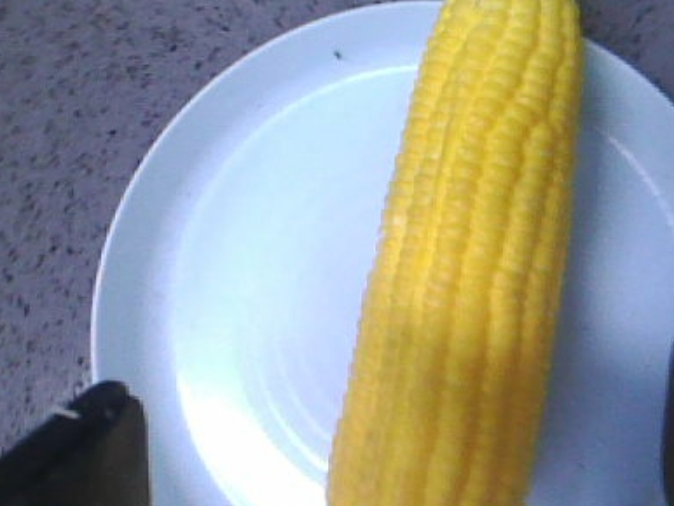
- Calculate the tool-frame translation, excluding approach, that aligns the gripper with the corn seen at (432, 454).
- To line the gripper up with the corn seen at (432, 454) in its own frame, it should move 0.005 m right and 0.056 m down.
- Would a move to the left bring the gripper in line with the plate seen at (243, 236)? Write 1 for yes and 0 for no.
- 1
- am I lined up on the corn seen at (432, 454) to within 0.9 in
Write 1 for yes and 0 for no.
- 0
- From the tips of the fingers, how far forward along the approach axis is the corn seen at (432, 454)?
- Close to 0.071 m.
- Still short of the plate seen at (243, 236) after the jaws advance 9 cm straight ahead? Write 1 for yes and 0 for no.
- 1
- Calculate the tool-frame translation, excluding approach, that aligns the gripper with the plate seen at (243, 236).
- The gripper should go 0.050 m left and 0.031 m down.
